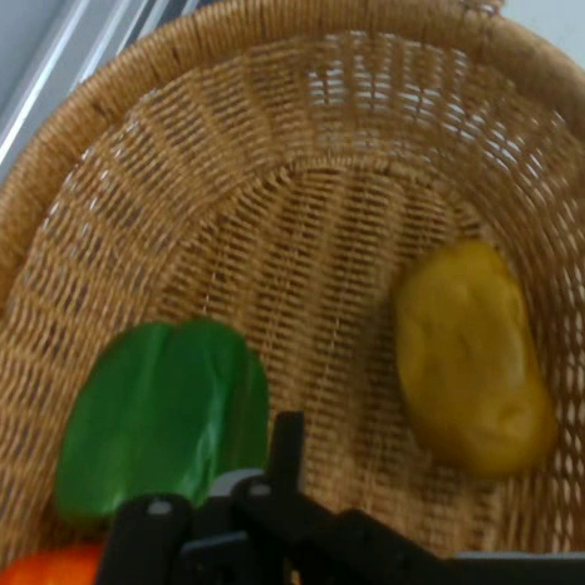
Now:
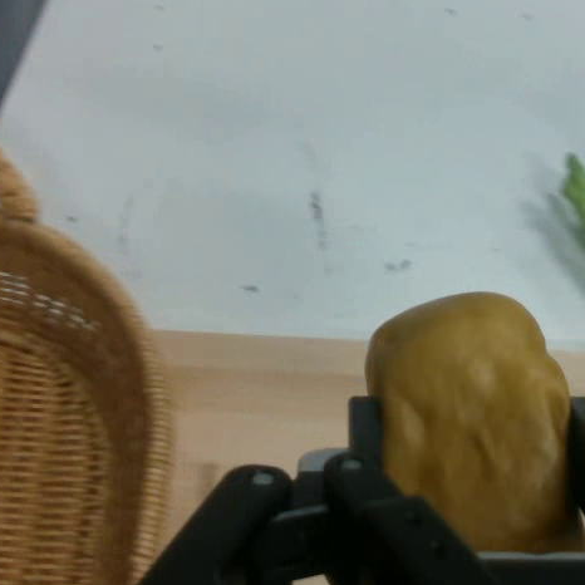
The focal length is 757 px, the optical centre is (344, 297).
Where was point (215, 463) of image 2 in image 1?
out of view
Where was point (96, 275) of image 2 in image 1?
[577, 76]
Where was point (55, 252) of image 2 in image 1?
[522, 52]
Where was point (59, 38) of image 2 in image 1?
out of view
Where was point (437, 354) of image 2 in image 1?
out of view
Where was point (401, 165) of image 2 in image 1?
out of view
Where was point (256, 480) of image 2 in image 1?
on the gripper
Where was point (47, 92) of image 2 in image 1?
out of view
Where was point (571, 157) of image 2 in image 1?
out of view
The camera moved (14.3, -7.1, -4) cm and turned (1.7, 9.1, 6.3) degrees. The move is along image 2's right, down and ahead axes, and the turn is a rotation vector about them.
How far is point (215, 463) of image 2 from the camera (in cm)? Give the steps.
Same point in image 1: out of view, so can't triangulate
Estimated depth ≈ 38.6 cm
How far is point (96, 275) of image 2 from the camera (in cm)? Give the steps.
Same point in image 1: (577, 76)
Lens distortion: small
Without the rotation = (577, 76) rotated by (-1.7, -9.1, -6.3) degrees = (426, 90)
Disparity in x = 426 - 96 = 330 px
Pixels from centre = 426 - 344 = 82 px
Depth = (focal length * move right - pixels from centre * move ahead) / disparity = (757 * 14.3 - 82 * (-4)) / 330 = (10825.1 - (-328)) / 330 = 11153.1 / 330 = 33.8 cm
